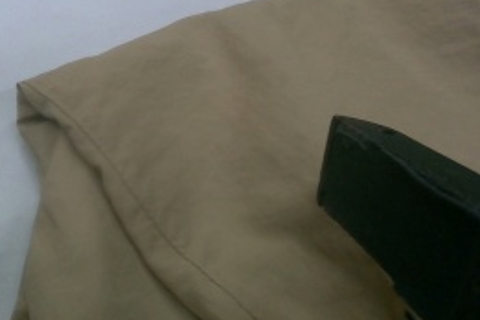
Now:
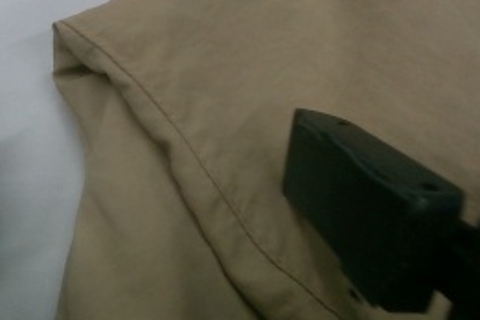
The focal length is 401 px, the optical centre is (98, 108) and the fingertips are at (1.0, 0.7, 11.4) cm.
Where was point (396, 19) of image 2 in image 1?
[274, 80]
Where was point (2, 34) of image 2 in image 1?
out of view
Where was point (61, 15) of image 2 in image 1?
[23, 77]
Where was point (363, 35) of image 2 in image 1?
[250, 92]
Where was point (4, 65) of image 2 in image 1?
out of view
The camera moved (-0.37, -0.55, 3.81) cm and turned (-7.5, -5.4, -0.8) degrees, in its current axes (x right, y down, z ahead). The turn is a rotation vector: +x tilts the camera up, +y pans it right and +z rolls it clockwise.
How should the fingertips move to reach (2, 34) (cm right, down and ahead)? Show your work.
Same point in image 1: out of view, so can't triangulate
Estimated depth ≈ 12.7 cm
Right of the camera = (x − centre x) × depth / focal length = (2 − 98) × 12.7 / 401 = -3.0 cm
Down from the camera = (y − centre y) × depth / focal length = (34 − 108) × 12.7 / 401 = -2.3 cm
From the fingertips = (right, down, depth) − fingertips = (-3.0, -2.3, 12.7) − (1.0, 0.7, 11.4) = (-4.0, -3.0, 1.3) cm
Between the fingers? no
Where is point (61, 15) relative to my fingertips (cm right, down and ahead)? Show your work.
Same point in image 1: (23, 77)
Lens distortion: small
Corrected for the turn = (23, 77) rotated by (7.5, 5.4, 0.8) degrees = (61, 23)
Shift in y = 23 − 15 = 8 px, too small to triangulate
Estimated depth ≈ 13.1 cm
Right of the camera = (x − centre x) × depth / focal length = (61 − 98) × 13.1 / 401 = -1.2 cm
Down from the camera = (y − centre y) × depth / focal length = (15 − 108) × 13.1 / 401 = -3.0 cm
From the fingertips = (right, down, depth) − fingertips = (-1.2, -3.0, 13.1) − (1.0, 0.7, 11.4) = (-2.2, -3.7, 1.7) cm
Between the fingers? no
